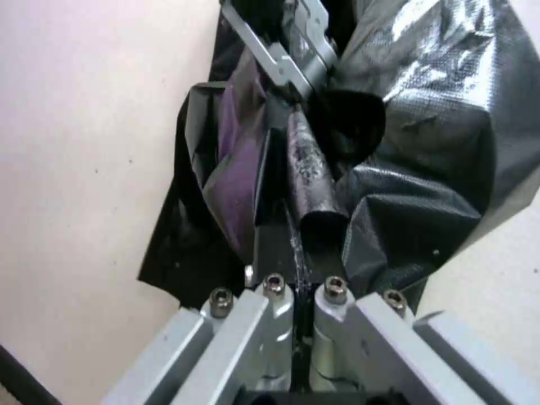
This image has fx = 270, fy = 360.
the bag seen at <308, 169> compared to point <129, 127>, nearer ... the bag seen at <308, 169>
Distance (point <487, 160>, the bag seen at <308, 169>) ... 0.089 metres
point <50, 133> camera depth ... 0.466 metres
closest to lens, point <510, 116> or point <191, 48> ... point <510, 116>
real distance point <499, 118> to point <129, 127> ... 0.439 metres
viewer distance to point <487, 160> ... 0.135 metres
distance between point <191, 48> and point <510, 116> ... 0.355 metres
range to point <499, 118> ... 0.133 metres
